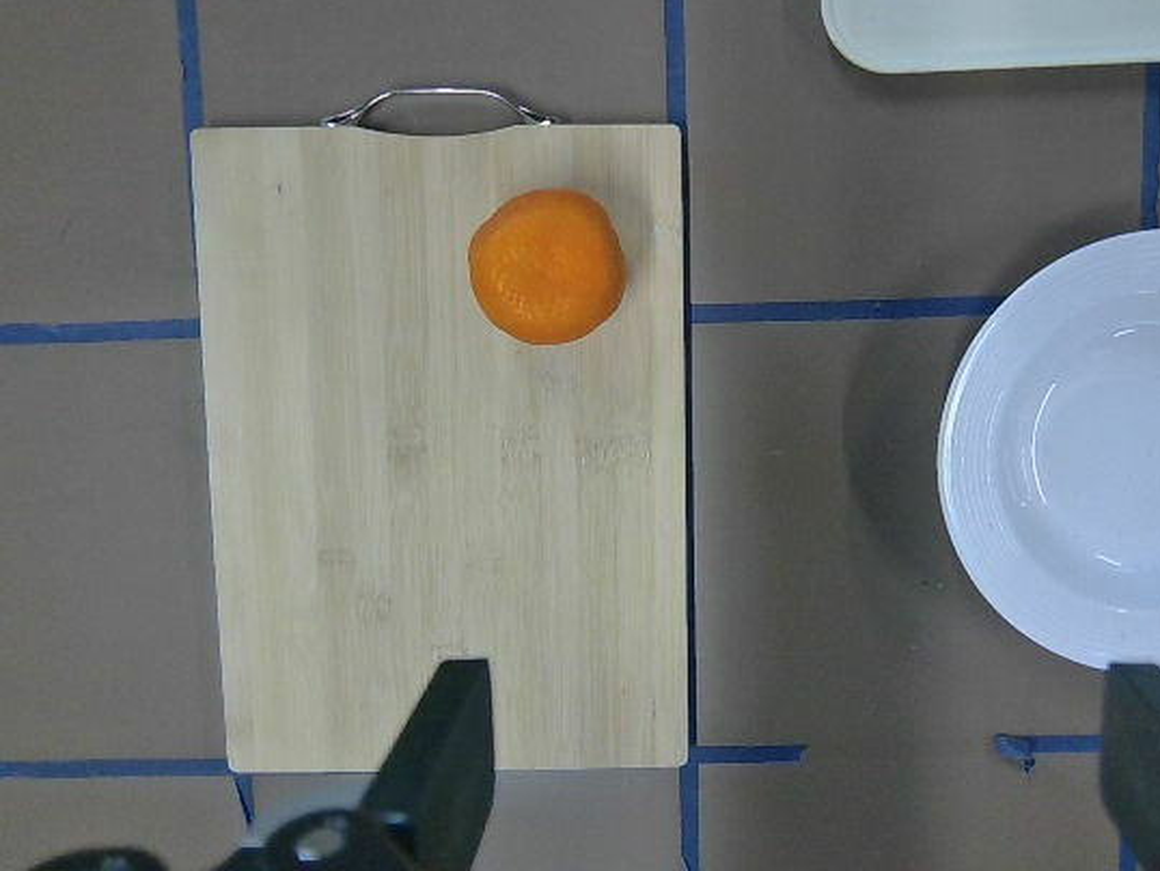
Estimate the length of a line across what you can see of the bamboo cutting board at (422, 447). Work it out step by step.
Real span ~ 24.0 cm
Opposite edges: (210, 451), (684, 443)
Span in the image = sqrt((684 - 210)**2 + (451 - 443)**2) = 474 px
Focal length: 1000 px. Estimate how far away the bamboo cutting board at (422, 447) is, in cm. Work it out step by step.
Depth = focal length * real span / span in the image = 1000 * 24.0 / 474 = 50.6 cm
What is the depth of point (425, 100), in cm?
49.9
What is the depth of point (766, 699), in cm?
53.4
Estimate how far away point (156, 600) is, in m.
0.524
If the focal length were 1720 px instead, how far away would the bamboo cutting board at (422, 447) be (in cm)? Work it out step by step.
Depth = focal length * real span / span in the image = 1720 * 24.0 / 474 = 87.1 cm
